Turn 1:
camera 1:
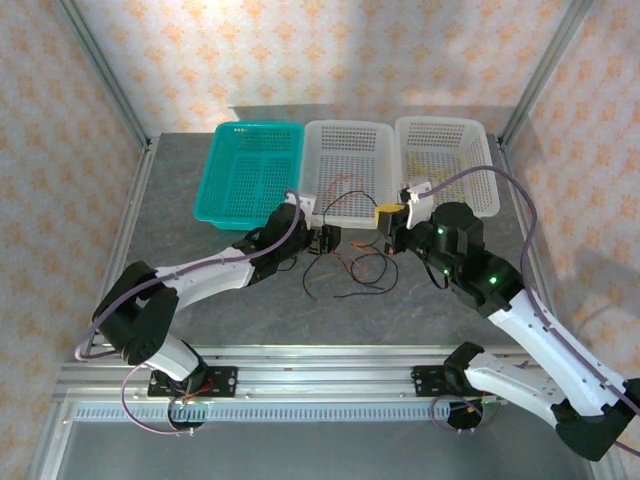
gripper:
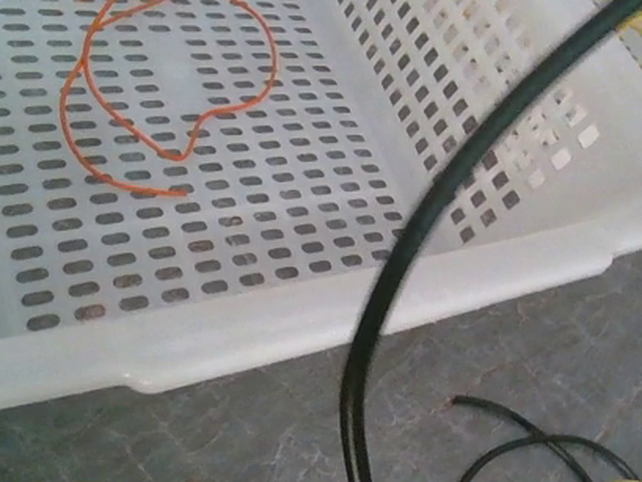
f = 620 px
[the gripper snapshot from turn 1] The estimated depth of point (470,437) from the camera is 25.4 cm.
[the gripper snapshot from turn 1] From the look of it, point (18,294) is 21.9 cm from the camera.
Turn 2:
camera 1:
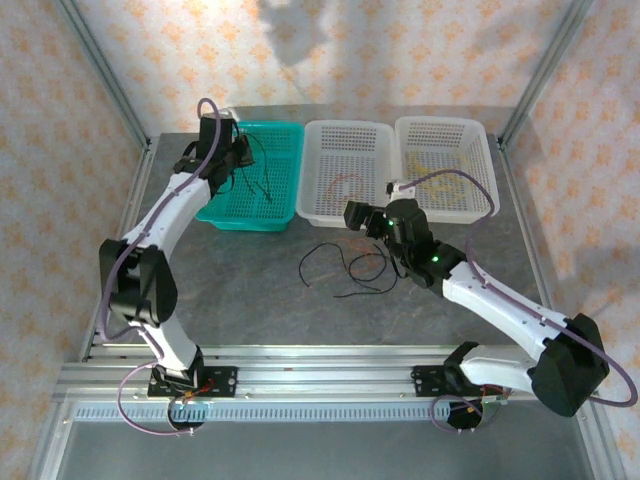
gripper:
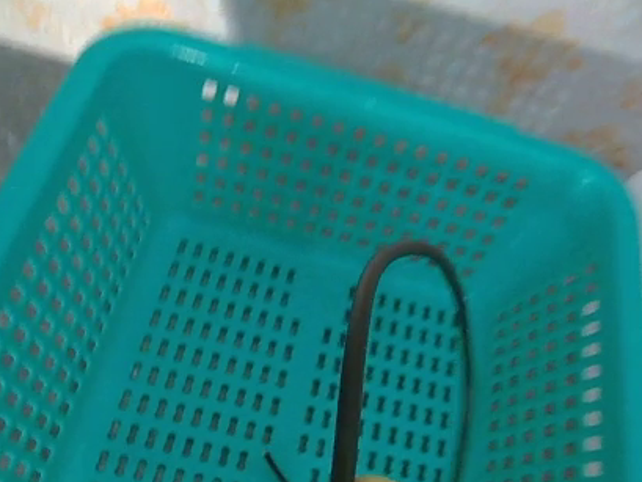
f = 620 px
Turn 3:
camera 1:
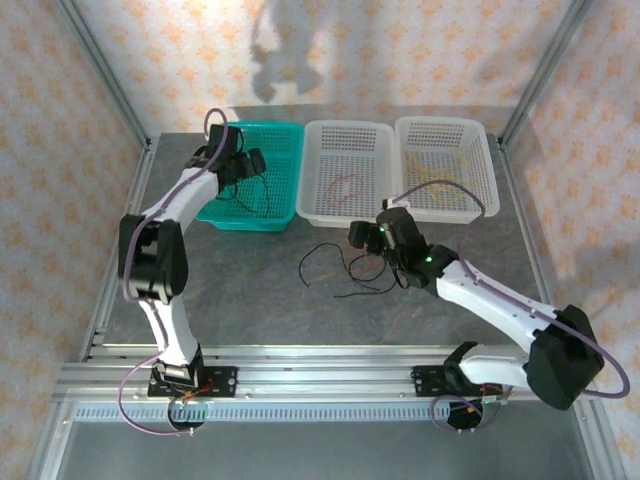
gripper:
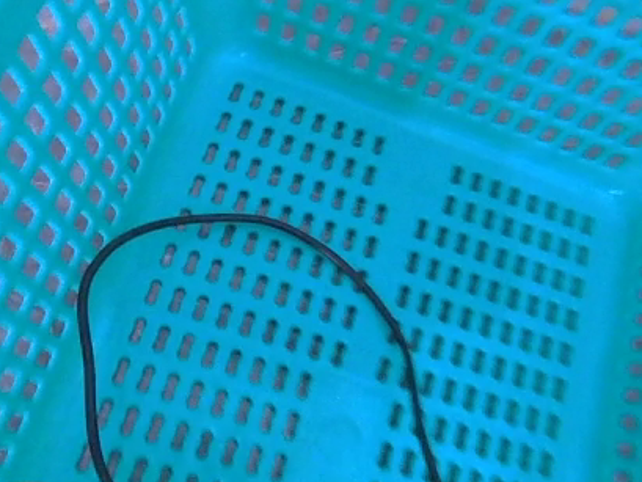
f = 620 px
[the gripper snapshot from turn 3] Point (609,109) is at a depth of 24.3 cm.
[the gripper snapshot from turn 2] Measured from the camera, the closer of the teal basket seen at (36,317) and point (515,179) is the teal basket seen at (36,317).
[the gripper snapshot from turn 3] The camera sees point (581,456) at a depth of 23.1 cm.
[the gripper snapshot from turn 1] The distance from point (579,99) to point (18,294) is 22.1 cm.
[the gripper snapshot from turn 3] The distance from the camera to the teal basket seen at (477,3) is 22.7 cm.
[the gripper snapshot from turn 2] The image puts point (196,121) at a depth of 30.9 cm.
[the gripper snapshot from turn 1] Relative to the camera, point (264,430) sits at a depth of 22.8 cm.
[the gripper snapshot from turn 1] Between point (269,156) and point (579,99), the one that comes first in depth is point (579,99).
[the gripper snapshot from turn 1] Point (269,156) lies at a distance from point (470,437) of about 15.4 cm.
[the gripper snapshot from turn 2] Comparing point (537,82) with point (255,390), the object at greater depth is point (537,82).
